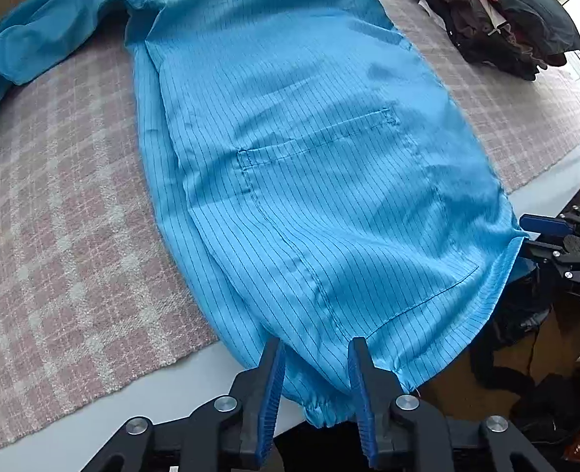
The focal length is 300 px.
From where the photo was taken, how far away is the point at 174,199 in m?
0.190

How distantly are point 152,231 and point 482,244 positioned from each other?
0.271 meters

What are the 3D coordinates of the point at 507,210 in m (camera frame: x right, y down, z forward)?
(0.218, -0.031, 0.241)

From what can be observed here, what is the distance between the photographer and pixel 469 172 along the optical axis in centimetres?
24.1

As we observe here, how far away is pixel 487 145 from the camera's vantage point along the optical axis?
29.1cm

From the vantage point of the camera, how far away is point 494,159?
287mm

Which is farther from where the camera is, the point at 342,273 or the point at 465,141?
the point at 465,141

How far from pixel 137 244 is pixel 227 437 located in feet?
0.538

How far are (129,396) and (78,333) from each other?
0.190ft

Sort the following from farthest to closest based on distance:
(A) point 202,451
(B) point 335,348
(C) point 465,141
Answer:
1. (C) point 465,141
2. (B) point 335,348
3. (A) point 202,451

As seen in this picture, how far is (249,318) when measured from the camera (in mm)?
169

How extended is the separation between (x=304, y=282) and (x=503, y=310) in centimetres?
75.5

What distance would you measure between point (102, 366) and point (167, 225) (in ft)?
0.357

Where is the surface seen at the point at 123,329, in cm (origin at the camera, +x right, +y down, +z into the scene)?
(-11.5, 5.9, 17.2)

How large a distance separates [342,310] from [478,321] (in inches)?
4.57

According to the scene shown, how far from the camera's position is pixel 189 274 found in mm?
177

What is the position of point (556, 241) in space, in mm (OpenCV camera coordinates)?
(286, -4, 226)

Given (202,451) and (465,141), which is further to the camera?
(465,141)

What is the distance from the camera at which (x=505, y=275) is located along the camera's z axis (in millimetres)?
198

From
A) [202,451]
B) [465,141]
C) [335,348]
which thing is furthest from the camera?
[465,141]

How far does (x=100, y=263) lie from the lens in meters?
0.180

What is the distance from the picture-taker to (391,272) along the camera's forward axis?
0.183 m

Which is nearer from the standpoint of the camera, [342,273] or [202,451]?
[202,451]
